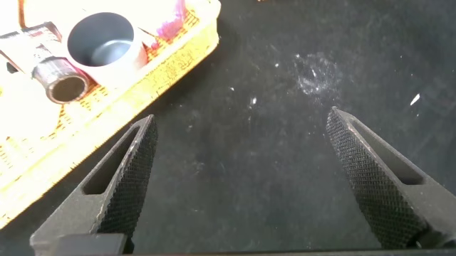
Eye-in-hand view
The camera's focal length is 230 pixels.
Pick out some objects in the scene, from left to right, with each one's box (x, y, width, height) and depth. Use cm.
yellow plastic basket: [0, 0, 220, 228], 23.2 cm
white cup: [63, 12, 84, 75], 33.0 cm

